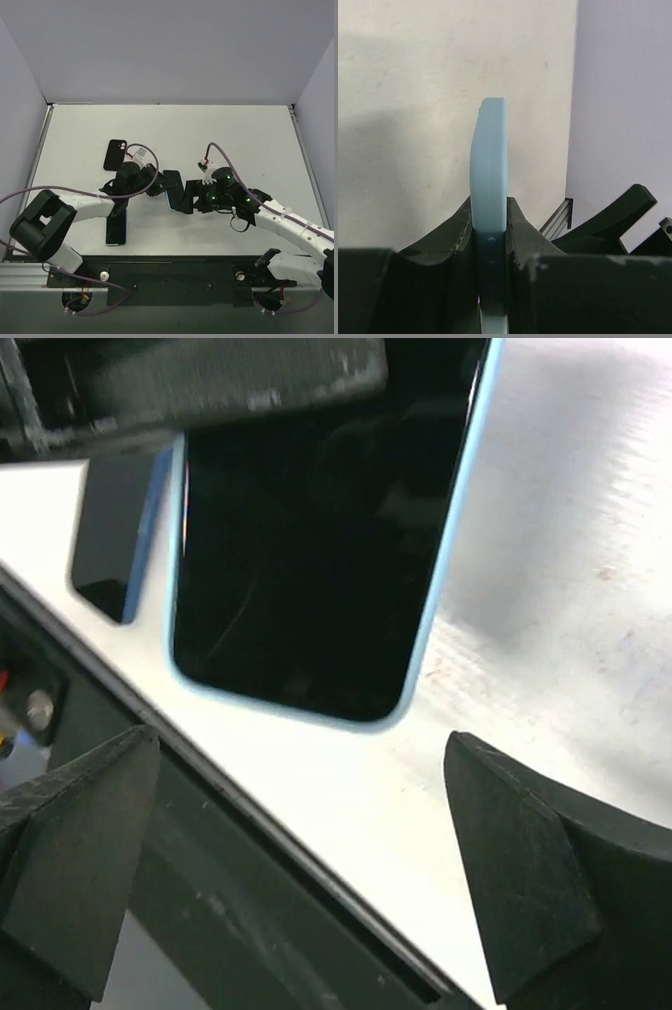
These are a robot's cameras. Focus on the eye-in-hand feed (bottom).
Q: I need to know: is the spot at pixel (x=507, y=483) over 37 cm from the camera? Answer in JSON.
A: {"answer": false}
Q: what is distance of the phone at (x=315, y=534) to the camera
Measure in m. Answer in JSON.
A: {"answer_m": 0.145}
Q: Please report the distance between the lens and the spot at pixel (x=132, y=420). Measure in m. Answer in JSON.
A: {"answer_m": 0.129}
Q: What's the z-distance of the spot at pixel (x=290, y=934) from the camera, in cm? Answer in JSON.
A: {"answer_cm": 31.6}
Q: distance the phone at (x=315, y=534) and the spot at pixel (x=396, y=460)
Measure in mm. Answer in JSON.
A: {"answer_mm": 27}
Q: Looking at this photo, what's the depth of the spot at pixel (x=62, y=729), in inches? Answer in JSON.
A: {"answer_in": 16.4}
